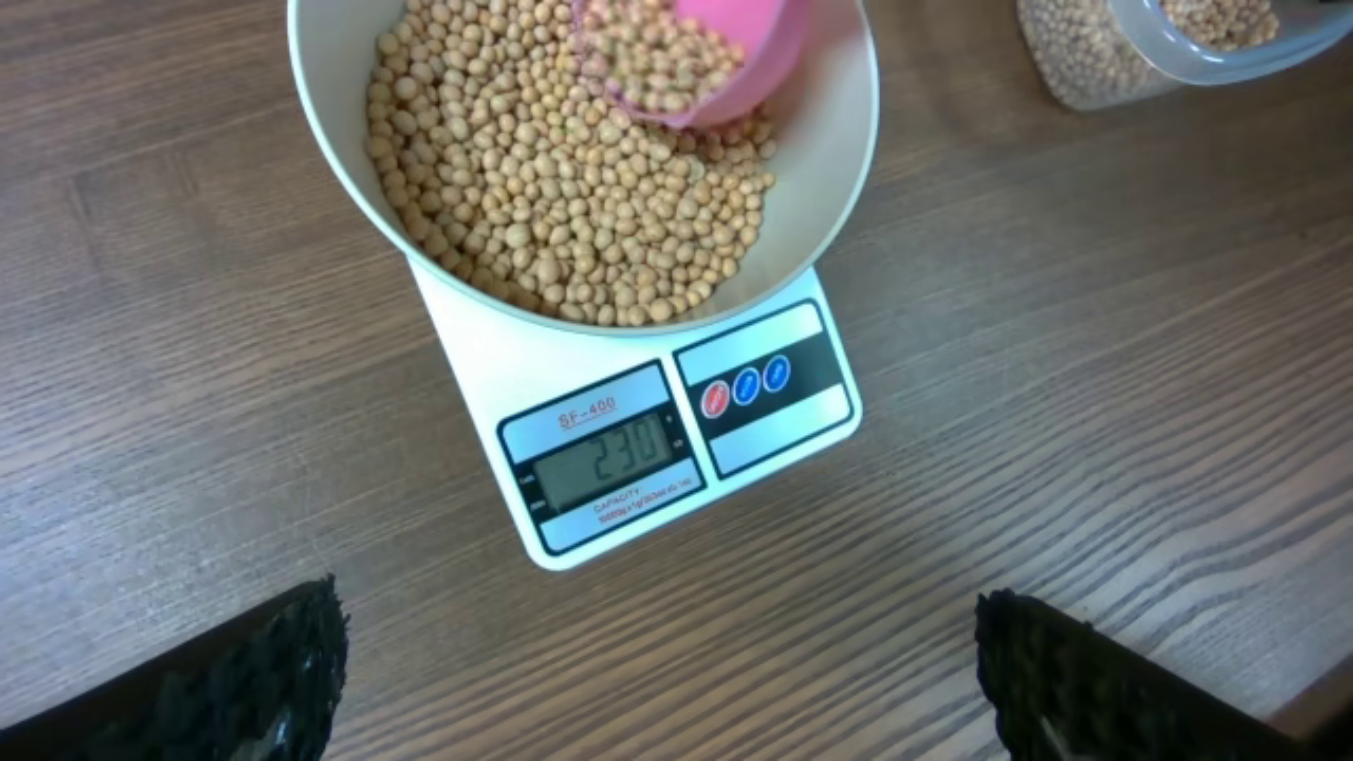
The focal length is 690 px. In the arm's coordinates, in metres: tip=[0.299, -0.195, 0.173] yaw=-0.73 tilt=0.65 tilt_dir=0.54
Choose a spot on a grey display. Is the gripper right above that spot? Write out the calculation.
Grey display: pixel (609, 461)
Spot straight below the gripper: (573, 537)
Offset right in the picture ≈ 0.013 m
Offset up in the picture ≈ 0.029 m
Picture right, in the arm's axes = (cos(yaw), sin(yaw)) = (cos(-0.73), sin(-0.73)) = (0.745, -0.667)
Picture up, in the arm's axes = (-sin(yaw), cos(yaw)) = (0.667, 0.745)
Move = offset right × picture right + offset up × picture up = 0.013 × (0.745, -0.667) + 0.029 × (0.667, 0.745) = (0.029, 0.013) m
New position = tip + move = (0.299, -0.195) + (0.029, 0.013) = (0.328, -0.182) m
Distance to move = √(0.029² + 0.013²) = 0.032 m
Lined up (within 0.02 m)? 0.032 ≥ 0.02, so no
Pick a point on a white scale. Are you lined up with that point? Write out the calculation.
White scale: pixel (635, 360)
Spot straight below the gripper: (573, 537)
Offset right in the picture ≈ 0.021 m
Offset up in the picture ≈ 0.068 m
Picture right, in the arm's axes = (cos(yaw), sin(yaw)) = (cos(-0.73), sin(-0.73)) = (0.745, -0.667)
Picture up, in the arm's axes = (-sin(yaw), cos(yaw)) = (0.667, 0.745)
Move = offset right × picture right + offset up × picture up = 0.021 × (0.745, -0.667) + 0.068 × (0.667, 0.745) = (0.061, 0.037) m
New position = tip + move = (0.299, -0.195) + (0.061, 0.037) = (0.360, -0.158) m
Distance to move = √(0.061² + 0.037²) = 0.071 m
Lined up (within 0.02 m)? 0.071 ≥ 0.02, so no
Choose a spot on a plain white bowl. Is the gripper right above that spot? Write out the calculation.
Plain white bowl: pixel (846, 146)
Spot straight below the gripper: (573, 537)
Offset right in the picture ≈ 0.076 m
Offset up in the picture ≈ 0.127 m
Picture right, in the arm's axes = (cos(yaw), sin(yaw)) = (cos(-0.73), sin(-0.73)) = (0.745, -0.667)
Picture up, in the arm's axes = (-sin(yaw), cos(yaw)) = (0.667, 0.745)
Move = offset right × picture right + offset up × picture up = 0.076 × (0.745, -0.667) + 0.127 × (0.667, 0.745) = (0.141, 0.044) m
New position = tip + move = (0.299, -0.195) + (0.141, 0.044) = (0.440, -0.151) m
Distance to move = √(0.141² + 0.044²) = 0.148 m
Lined up (within 0.02 m)? 0.148 ≥ 0.02, so no
